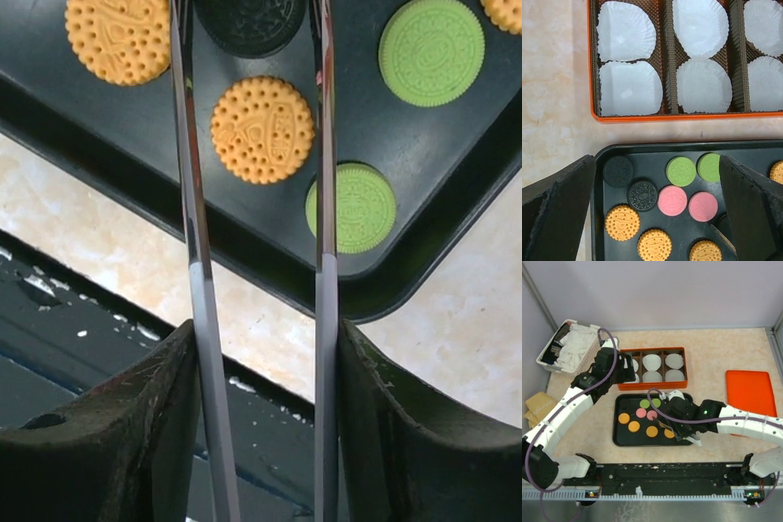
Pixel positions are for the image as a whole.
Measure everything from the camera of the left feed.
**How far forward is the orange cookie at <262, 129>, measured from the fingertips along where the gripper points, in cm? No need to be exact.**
11

